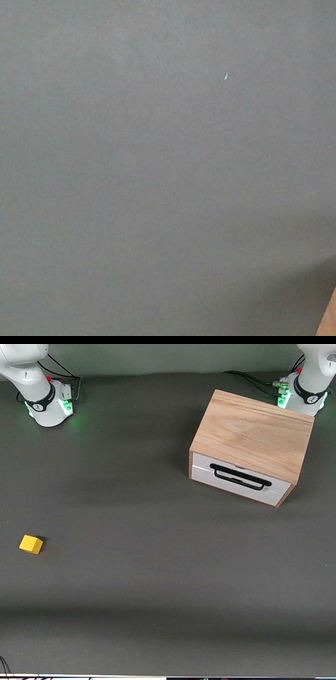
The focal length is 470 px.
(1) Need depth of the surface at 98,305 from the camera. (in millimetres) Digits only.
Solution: 611
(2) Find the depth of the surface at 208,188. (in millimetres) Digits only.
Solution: 562
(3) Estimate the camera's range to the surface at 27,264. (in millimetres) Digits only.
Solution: 620
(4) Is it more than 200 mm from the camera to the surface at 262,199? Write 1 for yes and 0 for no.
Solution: 1
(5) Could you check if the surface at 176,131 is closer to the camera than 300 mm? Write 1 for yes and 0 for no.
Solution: 0
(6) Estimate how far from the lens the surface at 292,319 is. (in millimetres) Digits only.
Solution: 566
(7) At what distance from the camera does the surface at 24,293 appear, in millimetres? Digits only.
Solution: 627
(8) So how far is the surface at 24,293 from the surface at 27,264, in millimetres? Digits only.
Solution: 40
